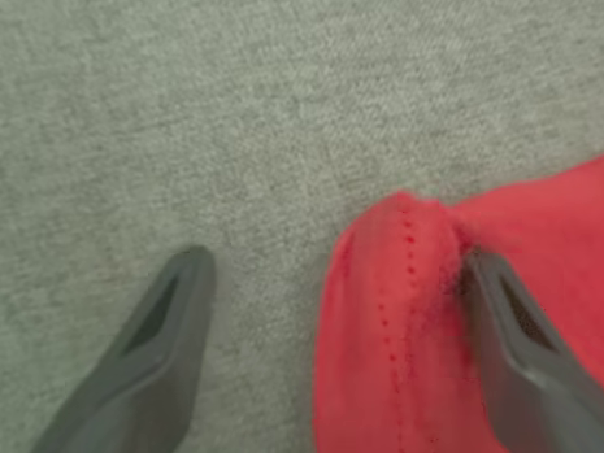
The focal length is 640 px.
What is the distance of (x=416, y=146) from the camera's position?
0.368ft

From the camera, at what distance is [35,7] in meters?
0.11

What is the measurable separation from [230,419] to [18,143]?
2.12 inches

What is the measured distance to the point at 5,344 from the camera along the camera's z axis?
0.09 metres

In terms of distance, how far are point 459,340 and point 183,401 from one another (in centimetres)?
4.4

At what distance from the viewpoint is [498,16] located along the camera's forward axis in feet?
0.41

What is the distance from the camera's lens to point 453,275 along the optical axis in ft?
0.34

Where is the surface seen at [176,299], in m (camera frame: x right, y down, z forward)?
(-0.018, 0.010, 0.089)

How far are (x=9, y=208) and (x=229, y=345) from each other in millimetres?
39

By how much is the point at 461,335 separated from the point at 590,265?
3.0cm

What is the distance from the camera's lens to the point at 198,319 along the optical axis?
0.09 meters

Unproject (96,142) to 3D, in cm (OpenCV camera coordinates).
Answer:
(-3.3, -1.4, 10.1)

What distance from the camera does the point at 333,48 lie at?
115 millimetres

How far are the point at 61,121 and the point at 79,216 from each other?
0.02m

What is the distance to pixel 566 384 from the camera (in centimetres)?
7.7

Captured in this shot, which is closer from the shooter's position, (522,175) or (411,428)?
(411,428)

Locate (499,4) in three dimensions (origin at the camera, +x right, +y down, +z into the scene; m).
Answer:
(0.040, -0.045, 0.127)

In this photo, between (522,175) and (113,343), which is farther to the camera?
(522,175)

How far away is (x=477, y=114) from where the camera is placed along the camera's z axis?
4.60 inches

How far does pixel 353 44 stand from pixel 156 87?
0.122ft

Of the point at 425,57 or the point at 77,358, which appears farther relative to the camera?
the point at 425,57
